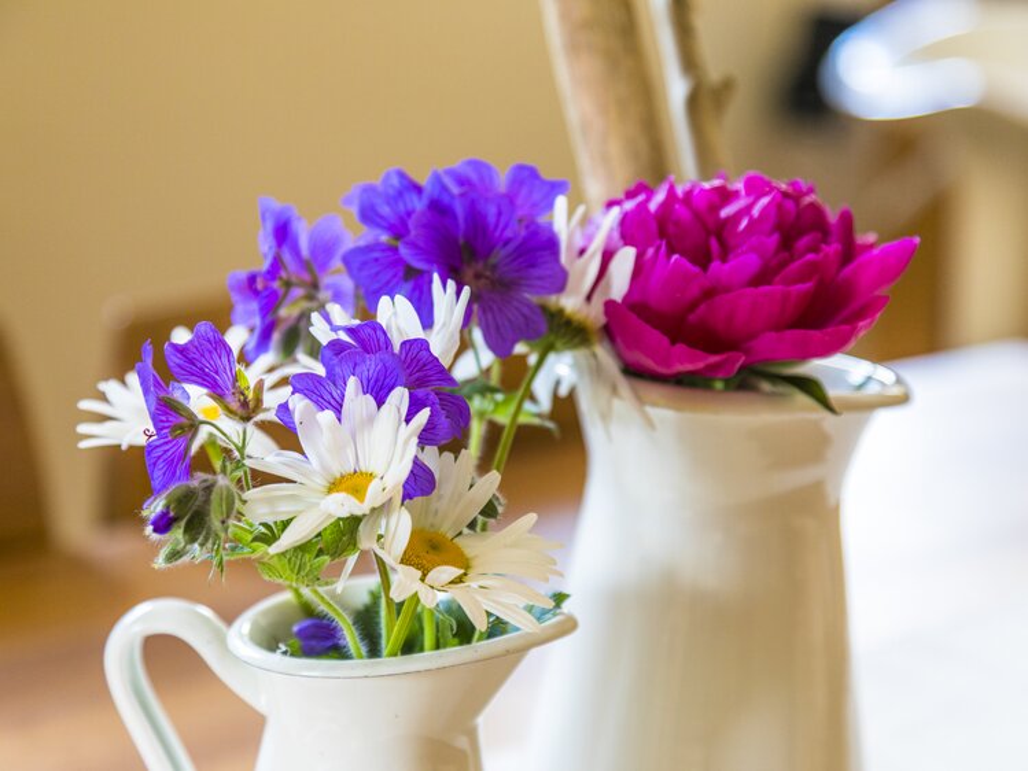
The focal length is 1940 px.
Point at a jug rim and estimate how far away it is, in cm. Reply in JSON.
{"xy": [374, 667], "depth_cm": 48.9}
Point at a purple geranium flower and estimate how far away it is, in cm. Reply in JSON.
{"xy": [423, 210], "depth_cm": 52.0}
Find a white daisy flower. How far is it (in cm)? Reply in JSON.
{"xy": [583, 317], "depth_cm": 55.1}
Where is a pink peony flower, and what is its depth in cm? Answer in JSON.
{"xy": [745, 277], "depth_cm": 52.8}
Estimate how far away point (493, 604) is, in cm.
46.2
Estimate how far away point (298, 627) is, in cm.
52.7
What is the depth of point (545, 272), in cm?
53.0
